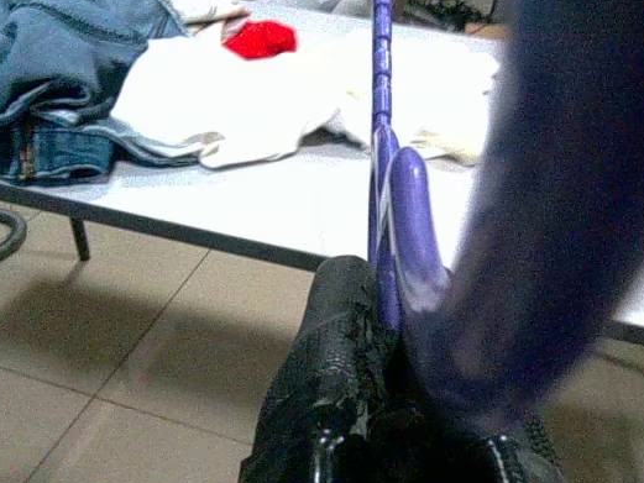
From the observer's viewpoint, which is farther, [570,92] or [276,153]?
[276,153]

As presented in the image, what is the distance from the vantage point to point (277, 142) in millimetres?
405

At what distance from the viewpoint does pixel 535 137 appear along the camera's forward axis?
0.053 m

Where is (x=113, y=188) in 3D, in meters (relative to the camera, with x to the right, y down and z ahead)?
(-0.149, -0.038, 0.363)

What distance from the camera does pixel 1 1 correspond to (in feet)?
1.336

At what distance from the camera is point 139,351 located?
1.112 m

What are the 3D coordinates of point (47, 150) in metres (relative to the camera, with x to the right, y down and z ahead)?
(-0.187, -0.062, 0.348)

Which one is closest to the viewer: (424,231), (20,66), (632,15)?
(632,15)

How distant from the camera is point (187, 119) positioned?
0.381 meters

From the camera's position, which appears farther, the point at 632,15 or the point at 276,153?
the point at 276,153

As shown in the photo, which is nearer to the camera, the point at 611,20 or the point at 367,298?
the point at 611,20

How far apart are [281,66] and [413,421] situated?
42.8 centimetres

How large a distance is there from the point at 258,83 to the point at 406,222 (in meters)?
0.377

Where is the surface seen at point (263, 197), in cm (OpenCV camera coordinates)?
(-4.3, -3.3, 37.2)

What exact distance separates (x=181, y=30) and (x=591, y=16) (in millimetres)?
517

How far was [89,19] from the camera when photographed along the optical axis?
38.0 centimetres

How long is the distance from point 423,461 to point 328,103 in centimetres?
38.1

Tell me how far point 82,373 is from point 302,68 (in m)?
0.874

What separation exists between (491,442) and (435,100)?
1.601 ft

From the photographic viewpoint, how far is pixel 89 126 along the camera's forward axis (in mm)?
357

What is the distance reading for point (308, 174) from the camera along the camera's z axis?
1.314ft

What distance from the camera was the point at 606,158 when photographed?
49mm

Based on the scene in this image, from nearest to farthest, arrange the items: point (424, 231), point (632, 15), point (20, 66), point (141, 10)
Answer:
point (632, 15)
point (424, 231)
point (20, 66)
point (141, 10)
